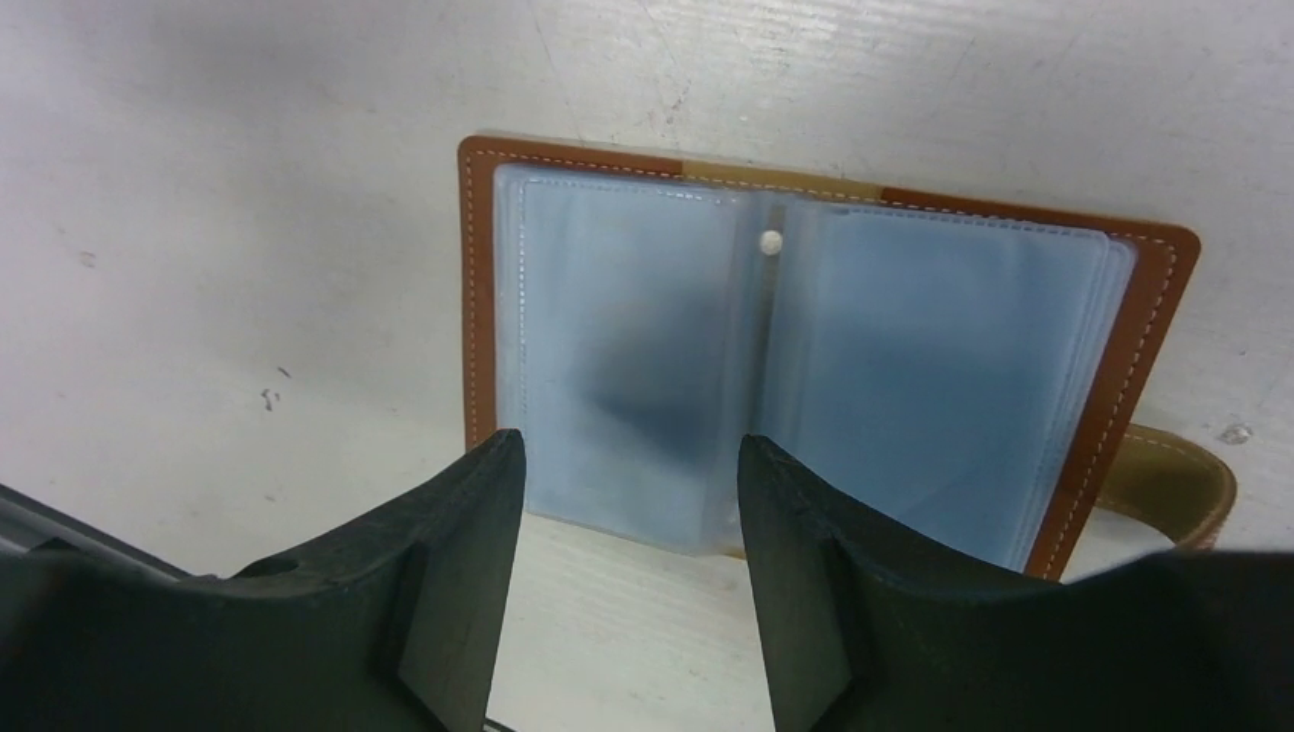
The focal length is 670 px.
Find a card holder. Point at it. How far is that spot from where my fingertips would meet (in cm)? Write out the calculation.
Where the fingertips would meet: at (628, 446), depth ≈ 14.9 cm
Card holder: at (945, 380), depth ≈ 14.1 cm
Forward = object depth − fingertip depth = 14.1 − 14.9 = -0.8 cm
Right of the fingertips ≈ 6.8 cm
Down from the fingertips ≈ -1.5 cm
Total distance = √(forward² + right² + down²) = √((-0.8)² + 6.8² + (-1.5)²) = 7.0 cm
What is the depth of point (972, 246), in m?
0.13
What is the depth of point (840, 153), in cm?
14.1
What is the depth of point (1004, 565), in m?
0.15
